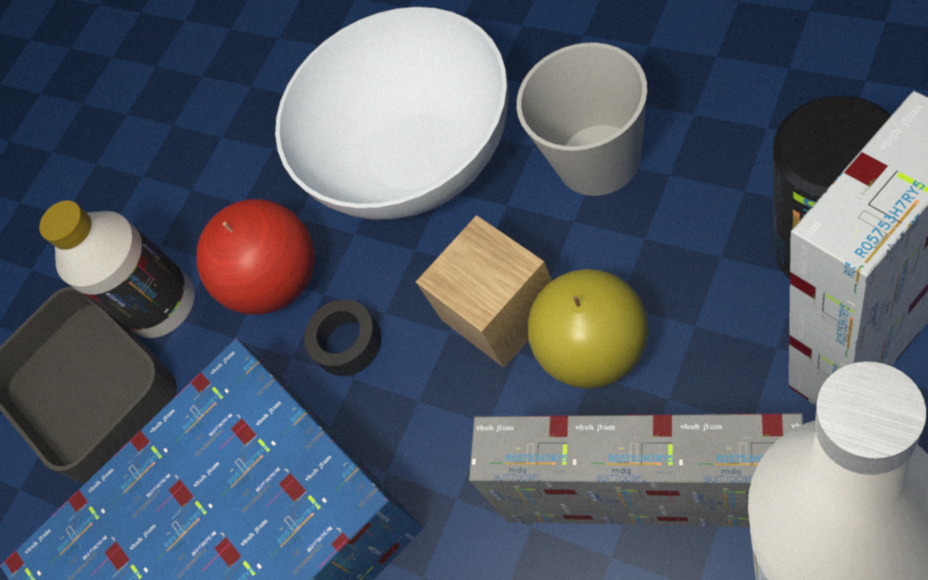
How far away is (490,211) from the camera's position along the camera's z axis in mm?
731

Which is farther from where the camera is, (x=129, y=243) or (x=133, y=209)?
(x=133, y=209)

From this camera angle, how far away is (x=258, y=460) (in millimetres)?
616

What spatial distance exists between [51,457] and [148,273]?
0.146 metres

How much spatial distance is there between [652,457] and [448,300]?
0.175 m

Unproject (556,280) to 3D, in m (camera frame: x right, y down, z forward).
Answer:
(0.057, -0.006, 0.625)

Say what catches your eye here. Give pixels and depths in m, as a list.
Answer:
- box (623, 467): 0.527 m

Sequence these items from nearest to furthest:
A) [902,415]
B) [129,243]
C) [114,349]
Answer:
[902,415], [129,243], [114,349]

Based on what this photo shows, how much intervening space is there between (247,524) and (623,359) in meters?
0.241

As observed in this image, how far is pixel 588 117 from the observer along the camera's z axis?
2.389 feet

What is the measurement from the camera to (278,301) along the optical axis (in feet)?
2.309

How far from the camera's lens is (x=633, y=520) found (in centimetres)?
59.4

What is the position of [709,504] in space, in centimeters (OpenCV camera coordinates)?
(13.2, 11.6, 55.1)

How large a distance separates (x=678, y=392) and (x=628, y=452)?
4.57 inches

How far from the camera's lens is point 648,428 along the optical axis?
53.3 cm

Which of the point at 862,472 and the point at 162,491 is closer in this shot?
the point at 862,472

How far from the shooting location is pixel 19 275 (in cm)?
82.6

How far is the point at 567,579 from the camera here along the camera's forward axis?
60.1 centimetres
